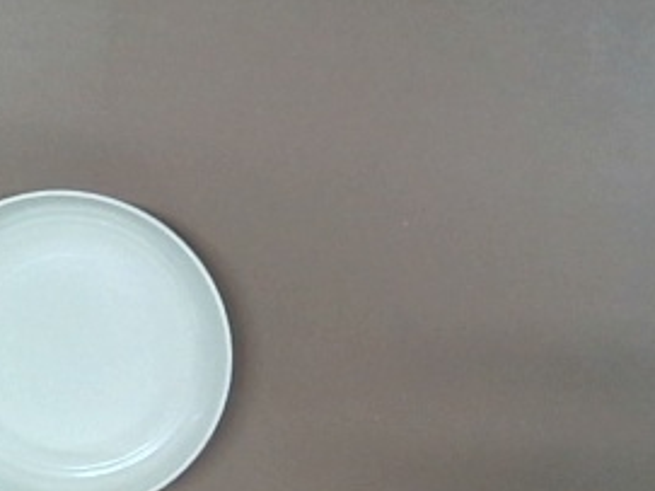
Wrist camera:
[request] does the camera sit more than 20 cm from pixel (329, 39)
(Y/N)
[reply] Y
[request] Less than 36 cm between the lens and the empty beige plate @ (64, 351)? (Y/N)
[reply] N
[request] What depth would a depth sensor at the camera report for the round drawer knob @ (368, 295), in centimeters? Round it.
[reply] The camera can't see the round drawer knob from here.
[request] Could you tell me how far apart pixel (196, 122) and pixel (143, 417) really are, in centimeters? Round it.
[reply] approx 18 cm
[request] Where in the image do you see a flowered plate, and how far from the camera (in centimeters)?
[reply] I can't answer that: there isn't a flowered plate in the photo.
